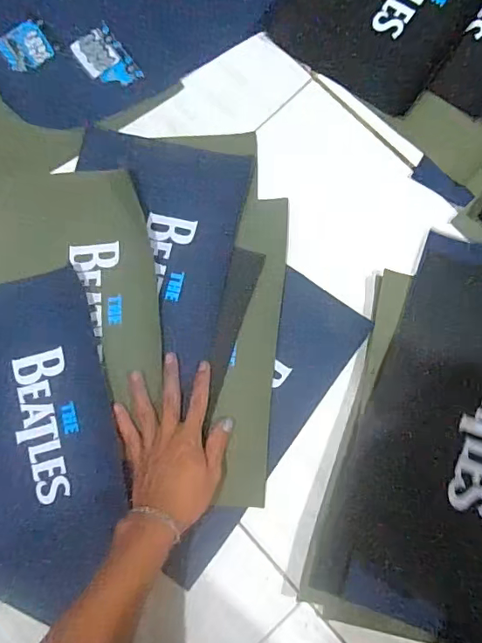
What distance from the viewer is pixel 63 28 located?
638 millimetres

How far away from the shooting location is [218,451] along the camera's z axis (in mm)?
506

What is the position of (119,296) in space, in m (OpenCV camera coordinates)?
(-0.133, -0.027, 0.565)

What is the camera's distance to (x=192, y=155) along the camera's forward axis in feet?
1.898

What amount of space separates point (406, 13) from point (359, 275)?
0.322 meters

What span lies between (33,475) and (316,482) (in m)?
0.300

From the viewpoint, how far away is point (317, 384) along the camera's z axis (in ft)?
1.722

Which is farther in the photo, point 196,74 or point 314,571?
point 196,74

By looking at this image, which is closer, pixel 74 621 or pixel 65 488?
pixel 74 621

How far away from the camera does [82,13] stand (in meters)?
0.634

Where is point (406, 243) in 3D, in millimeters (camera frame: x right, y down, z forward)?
(182, -85, 538)

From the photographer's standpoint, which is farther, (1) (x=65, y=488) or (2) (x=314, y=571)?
(1) (x=65, y=488)

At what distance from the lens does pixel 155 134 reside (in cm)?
58.8

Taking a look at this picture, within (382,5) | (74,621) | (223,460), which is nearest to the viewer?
(74,621)

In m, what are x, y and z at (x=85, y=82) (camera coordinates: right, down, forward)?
(-0.185, -0.286, 0.618)

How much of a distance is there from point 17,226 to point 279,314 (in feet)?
1.082

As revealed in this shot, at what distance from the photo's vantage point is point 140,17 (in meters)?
0.625

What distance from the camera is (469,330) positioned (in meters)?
0.496

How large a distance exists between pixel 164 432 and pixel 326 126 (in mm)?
385

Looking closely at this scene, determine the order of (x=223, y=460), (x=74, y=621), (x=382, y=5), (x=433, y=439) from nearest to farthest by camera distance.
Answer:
(x=74, y=621)
(x=433, y=439)
(x=223, y=460)
(x=382, y=5)

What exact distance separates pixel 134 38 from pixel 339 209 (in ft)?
1.079

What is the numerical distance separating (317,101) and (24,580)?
2.030 ft

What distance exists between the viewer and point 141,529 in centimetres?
43.6
